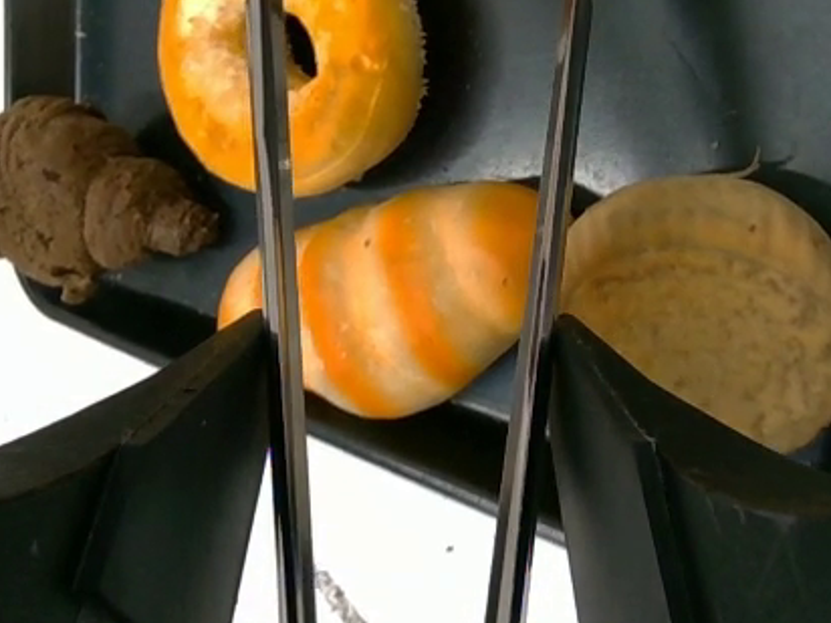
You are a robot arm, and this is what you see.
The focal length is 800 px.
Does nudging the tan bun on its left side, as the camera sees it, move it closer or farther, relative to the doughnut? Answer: farther
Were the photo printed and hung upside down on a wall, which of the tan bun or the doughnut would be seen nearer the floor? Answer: the doughnut
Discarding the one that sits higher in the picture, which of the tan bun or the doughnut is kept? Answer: the tan bun
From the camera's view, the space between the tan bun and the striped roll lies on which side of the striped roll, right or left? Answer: right
